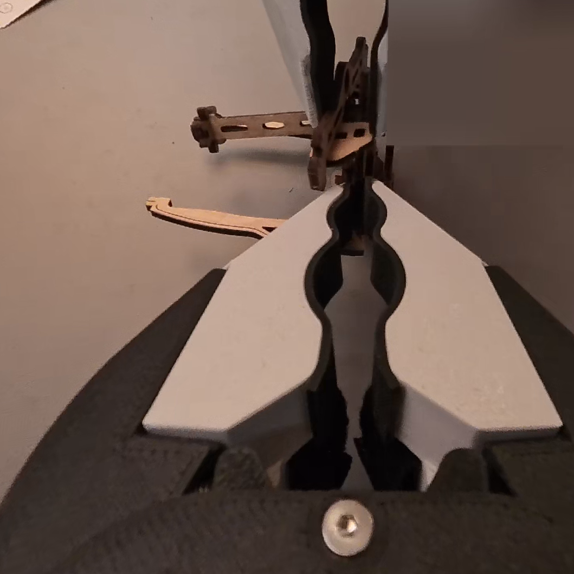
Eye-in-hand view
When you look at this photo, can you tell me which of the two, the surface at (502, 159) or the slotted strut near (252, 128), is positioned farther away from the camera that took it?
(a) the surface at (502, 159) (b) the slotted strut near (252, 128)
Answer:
a
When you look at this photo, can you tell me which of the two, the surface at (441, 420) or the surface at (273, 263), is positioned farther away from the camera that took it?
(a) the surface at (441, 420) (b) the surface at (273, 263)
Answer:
b
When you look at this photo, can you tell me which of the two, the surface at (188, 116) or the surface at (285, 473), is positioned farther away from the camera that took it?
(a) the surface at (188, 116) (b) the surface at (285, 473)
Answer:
a
